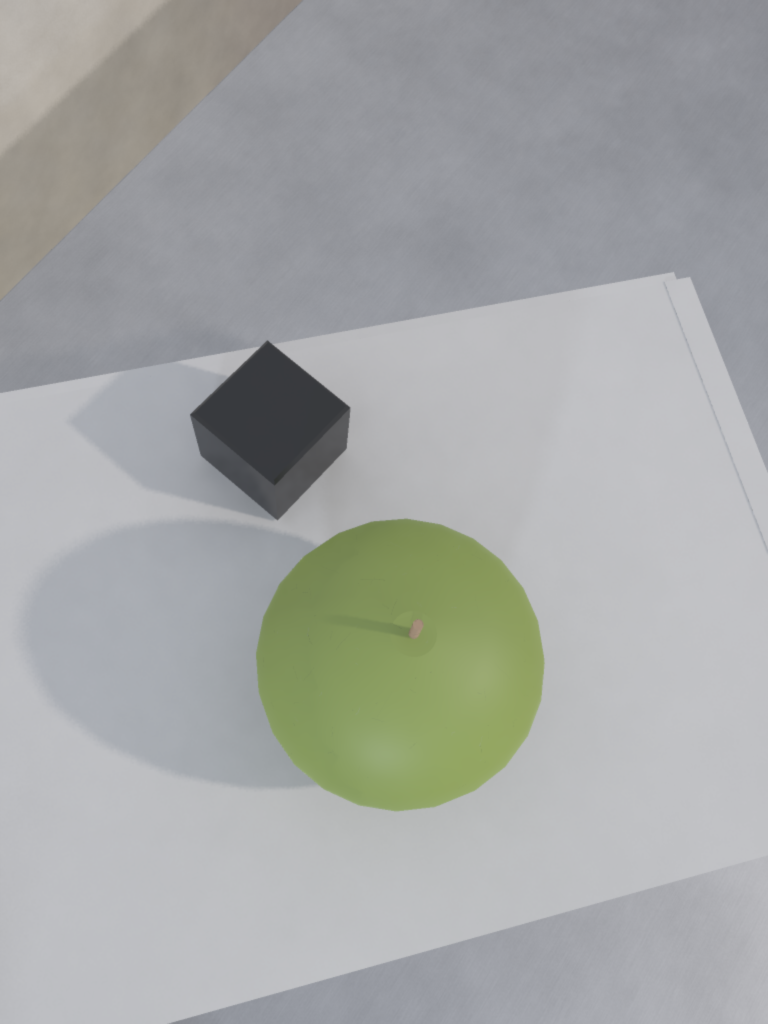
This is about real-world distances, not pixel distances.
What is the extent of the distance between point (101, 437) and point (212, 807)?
126 millimetres

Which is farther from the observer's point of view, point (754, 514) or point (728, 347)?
point (728, 347)

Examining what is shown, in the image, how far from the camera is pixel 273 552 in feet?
1.03

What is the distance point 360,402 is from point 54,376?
0.795ft

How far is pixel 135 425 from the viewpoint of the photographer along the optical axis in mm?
327

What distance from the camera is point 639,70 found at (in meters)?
0.61

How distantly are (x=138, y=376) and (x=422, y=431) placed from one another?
99mm

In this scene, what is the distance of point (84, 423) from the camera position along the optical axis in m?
0.33

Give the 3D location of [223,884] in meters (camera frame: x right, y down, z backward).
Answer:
(-0.046, 0.108, -0.281)

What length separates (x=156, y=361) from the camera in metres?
0.52

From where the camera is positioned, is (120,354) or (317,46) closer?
(120,354)

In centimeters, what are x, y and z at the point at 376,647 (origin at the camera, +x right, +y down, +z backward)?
(-0.2, 3.3, -23.4)

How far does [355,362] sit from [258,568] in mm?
82

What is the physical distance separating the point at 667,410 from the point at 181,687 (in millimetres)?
191

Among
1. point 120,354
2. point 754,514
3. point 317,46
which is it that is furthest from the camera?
point 317,46

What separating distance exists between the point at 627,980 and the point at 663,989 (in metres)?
0.02

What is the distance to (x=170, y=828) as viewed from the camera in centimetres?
28.5

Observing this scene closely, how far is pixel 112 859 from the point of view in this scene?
0.28 meters

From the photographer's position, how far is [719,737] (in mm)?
306

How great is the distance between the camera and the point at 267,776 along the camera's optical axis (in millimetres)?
292

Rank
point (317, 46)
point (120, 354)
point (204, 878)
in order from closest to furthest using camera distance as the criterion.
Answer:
1. point (204, 878)
2. point (120, 354)
3. point (317, 46)

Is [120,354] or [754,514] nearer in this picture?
[754,514]

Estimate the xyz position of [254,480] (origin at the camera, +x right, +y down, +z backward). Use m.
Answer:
(-0.040, -0.010, -0.299)
